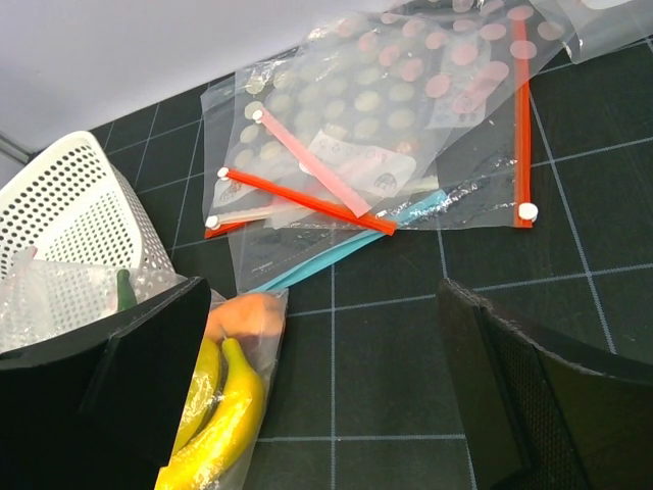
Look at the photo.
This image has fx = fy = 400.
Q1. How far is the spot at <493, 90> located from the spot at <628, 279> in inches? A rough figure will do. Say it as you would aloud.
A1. Eight inches

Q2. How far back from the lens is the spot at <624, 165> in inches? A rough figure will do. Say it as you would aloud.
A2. Thirteen inches

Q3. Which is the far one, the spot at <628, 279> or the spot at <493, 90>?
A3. The spot at <493, 90>

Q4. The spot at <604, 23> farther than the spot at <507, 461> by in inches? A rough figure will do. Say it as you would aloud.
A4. Eleven inches

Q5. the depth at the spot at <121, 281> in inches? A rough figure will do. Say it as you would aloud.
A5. Fourteen inches

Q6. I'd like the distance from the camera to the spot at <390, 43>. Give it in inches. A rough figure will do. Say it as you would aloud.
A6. Nineteen inches

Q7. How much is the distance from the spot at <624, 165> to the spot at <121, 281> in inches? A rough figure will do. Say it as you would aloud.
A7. Seventeen inches

